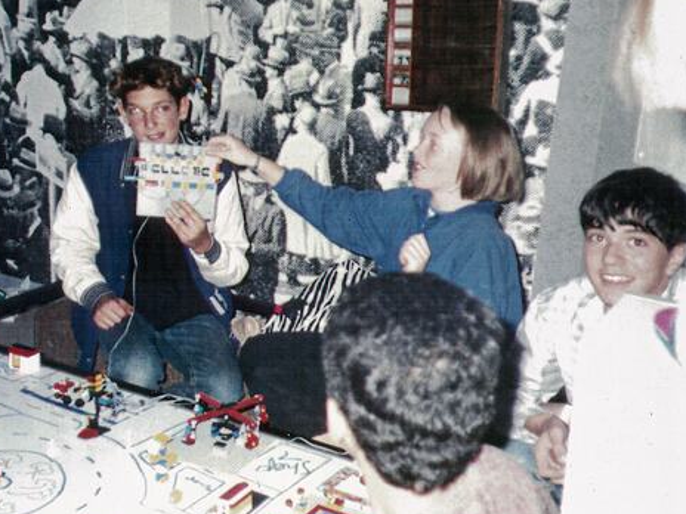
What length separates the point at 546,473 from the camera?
6.53 feet

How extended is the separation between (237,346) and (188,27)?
147 centimetres

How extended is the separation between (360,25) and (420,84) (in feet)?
1.17

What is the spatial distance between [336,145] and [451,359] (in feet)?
8.17

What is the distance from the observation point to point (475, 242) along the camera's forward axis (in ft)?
7.66

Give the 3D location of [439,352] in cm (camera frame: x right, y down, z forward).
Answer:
(12, 12, 103)

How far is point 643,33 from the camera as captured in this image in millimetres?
2521

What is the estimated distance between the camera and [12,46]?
4.10 m

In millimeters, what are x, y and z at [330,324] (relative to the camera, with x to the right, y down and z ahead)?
(-17, 89, 1090)

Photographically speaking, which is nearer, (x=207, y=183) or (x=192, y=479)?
(x=192, y=479)

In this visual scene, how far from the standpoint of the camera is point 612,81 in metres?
2.75

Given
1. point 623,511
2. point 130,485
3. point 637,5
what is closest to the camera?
point 623,511

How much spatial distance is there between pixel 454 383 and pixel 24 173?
3774 millimetres

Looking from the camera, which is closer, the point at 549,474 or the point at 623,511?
the point at 623,511

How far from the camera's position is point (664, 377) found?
1.05m

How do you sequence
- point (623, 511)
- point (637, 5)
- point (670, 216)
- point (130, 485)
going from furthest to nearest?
point (637, 5)
point (670, 216)
point (130, 485)
point (623, 511)

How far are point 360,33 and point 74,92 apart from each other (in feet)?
5.05

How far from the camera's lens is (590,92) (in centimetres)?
289

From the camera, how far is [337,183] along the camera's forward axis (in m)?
3.48

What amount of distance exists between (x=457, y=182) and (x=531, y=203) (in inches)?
31.5

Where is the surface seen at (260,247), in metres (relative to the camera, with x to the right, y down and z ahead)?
(-0.37, -0.04, 3.72)

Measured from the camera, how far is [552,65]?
298 cm

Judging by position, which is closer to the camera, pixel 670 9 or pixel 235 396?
pixel 670 9
